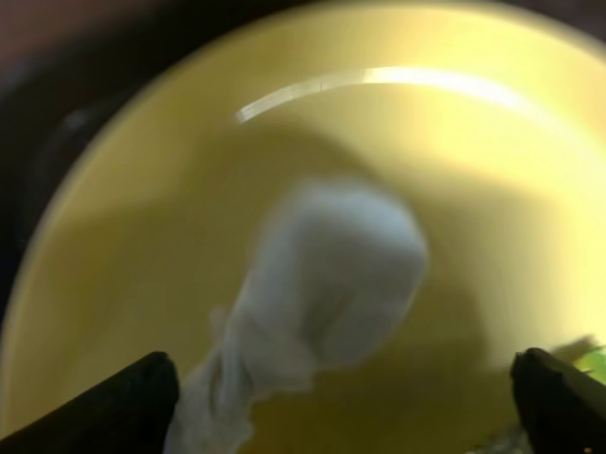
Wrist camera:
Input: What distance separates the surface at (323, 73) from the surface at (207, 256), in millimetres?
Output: The segment joining the surface at (323, 73) and the surface at (207, 256) has a length of 59 millimetres.
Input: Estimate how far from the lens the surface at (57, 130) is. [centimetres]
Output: From the viewpoint of this photo, the surface at (57, 130) is 12.6 centimetres away.
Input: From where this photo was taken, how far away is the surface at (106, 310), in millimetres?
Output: The range from the camera to the surface at (106, 310) is 108 millimetres.
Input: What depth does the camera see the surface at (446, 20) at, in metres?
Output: The range from the camera to the surface at (446, 20) is 0.100 metres.
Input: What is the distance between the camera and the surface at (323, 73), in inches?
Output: The range from the camera to the surface at (323, 73) is 4.3 inches.
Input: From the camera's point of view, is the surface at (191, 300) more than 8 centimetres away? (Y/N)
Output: Y
